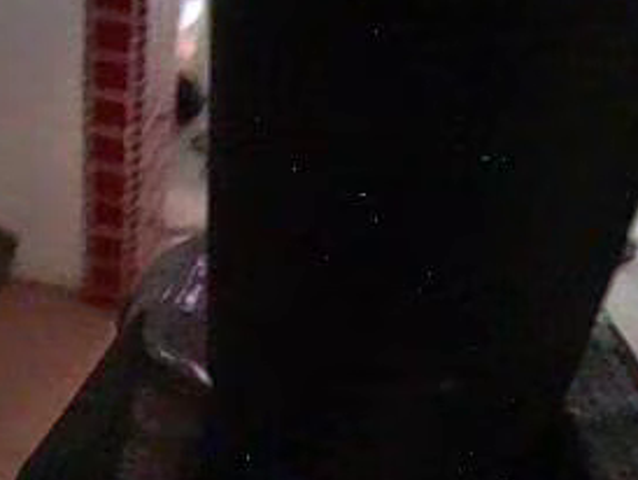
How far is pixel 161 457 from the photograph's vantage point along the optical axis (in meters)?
0.06

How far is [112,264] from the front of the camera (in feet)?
3.97

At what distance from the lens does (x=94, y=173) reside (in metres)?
1.13

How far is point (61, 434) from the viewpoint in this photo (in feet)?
0.23

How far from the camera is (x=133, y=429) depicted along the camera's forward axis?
6.2cm

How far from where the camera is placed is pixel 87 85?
1064mm

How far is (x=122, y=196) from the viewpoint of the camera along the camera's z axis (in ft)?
3.75
